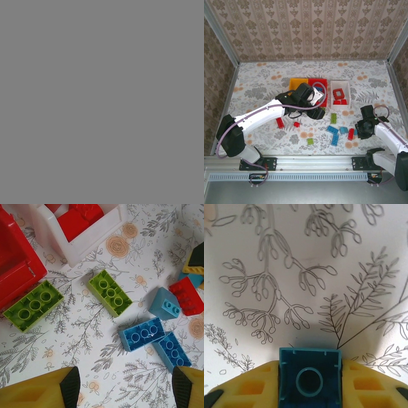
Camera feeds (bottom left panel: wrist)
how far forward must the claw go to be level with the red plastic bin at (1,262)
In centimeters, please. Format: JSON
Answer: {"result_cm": 15.4}
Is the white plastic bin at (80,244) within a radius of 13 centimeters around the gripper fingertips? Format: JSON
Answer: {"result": false}
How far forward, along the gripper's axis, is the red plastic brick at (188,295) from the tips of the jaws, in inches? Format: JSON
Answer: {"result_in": 7.8}
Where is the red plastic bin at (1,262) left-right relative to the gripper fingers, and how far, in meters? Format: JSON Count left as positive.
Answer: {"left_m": 0.157}
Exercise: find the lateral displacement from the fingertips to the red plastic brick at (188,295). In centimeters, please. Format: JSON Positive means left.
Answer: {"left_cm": -10.5}
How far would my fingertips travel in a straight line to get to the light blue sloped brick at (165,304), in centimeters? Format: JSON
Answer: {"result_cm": 17.3}
